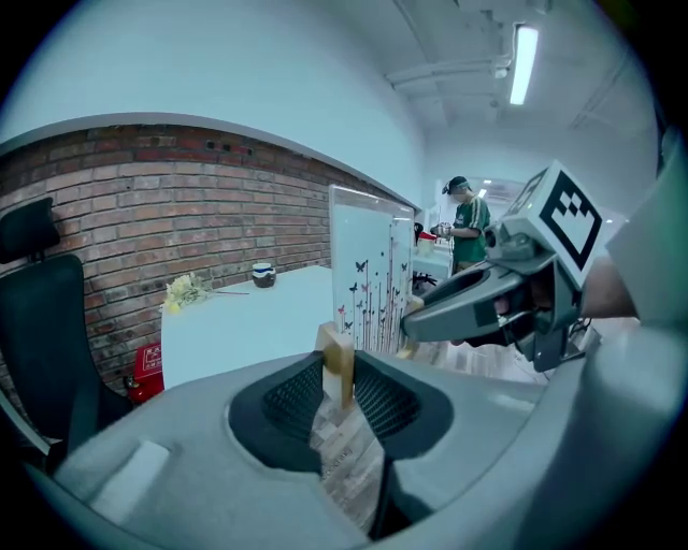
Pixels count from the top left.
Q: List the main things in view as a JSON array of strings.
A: ["gripper jaws", "second gripper with a black and white marker", "clear panel with butterfly pattern", "wooden feet", "white table", "pale yellow flowers", "small dark pot with a white and blue top", "black office chair", "red object on the floor", "brick wall", "person in a green shirt", "ceiling light"]
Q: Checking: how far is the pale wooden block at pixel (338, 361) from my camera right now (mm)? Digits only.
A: 101
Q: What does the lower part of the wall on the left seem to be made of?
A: It seems to be made of brick.
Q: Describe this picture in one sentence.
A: Grippers are holding a clear panel decorated with butterflies and stems on wooden feet, in a room with a white table, a brick wall, an office chair and a person in the background.
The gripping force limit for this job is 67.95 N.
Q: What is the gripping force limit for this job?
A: The gripping force limit is 67.95 N.
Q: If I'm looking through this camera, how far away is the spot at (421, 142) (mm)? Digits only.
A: 2221
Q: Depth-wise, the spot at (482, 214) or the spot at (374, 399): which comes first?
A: spot at (374, 399)
